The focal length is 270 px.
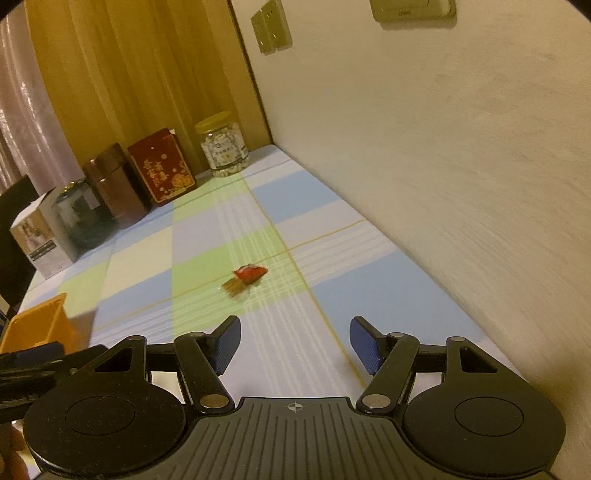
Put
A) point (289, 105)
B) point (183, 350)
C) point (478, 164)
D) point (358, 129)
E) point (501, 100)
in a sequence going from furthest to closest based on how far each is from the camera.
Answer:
point (289, 105) > point (358, 129) > point (478, 164) > point (501, 100) > point (183, 350)

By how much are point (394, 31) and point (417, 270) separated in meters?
0.24

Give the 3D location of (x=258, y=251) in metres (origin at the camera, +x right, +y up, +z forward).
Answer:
(-0.048, 0.006, 0.381)

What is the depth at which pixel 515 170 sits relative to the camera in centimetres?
12.4

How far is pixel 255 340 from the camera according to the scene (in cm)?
27.4

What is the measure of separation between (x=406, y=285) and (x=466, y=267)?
74 mm

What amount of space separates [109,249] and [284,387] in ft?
1.73

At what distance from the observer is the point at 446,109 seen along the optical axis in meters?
0.16

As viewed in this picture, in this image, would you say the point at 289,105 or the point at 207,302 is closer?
the point at 207,302

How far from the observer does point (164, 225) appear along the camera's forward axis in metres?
0.53

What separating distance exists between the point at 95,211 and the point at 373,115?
632mm

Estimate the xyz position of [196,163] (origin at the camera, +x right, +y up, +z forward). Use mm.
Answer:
(-252, 241, 661)

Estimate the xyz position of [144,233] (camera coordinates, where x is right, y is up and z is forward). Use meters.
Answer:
(-0.314, 0.047, 0.525)

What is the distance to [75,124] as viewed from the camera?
1.534ft

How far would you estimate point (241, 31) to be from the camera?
48.6cm

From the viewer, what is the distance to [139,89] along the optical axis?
0.50m

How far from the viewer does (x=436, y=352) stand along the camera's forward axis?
0.262 ft

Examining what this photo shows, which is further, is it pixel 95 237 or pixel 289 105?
pixel 95 237

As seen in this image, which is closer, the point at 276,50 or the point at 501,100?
the point at 501,100

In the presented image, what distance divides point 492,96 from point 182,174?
23.70 inches

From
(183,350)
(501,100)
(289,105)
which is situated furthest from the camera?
(289,105)

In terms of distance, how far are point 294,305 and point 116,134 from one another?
0.61 meters

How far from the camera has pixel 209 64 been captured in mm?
526
